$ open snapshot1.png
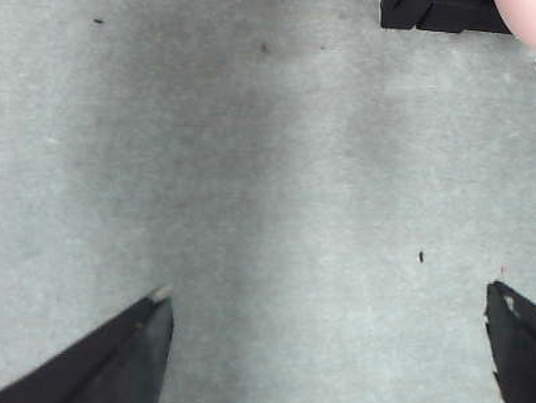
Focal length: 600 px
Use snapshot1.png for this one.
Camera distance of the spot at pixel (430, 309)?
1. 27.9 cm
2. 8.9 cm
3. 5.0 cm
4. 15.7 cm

1.

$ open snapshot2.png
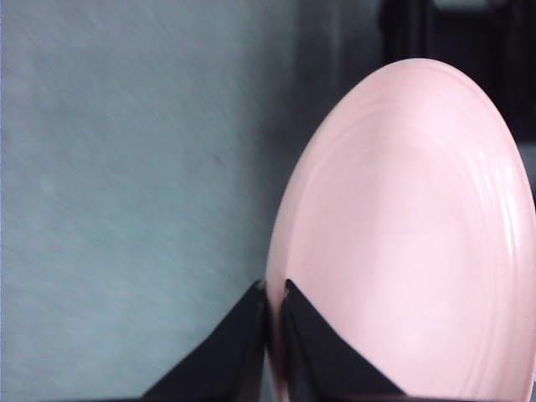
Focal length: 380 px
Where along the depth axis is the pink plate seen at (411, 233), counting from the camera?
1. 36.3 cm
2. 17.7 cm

2.

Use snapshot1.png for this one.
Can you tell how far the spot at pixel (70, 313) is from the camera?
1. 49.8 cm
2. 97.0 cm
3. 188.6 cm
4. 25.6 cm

4.

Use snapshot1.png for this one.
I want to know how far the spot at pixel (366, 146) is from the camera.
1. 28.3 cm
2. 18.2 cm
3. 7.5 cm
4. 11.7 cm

1.

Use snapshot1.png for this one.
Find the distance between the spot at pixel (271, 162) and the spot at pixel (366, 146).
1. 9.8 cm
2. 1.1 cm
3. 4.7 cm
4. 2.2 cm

3.

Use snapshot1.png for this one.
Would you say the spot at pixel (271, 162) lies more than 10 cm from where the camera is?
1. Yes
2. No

1.

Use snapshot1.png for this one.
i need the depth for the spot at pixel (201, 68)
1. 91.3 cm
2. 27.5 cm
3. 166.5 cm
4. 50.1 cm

2.

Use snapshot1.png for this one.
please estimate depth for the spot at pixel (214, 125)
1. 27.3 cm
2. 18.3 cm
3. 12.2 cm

1.

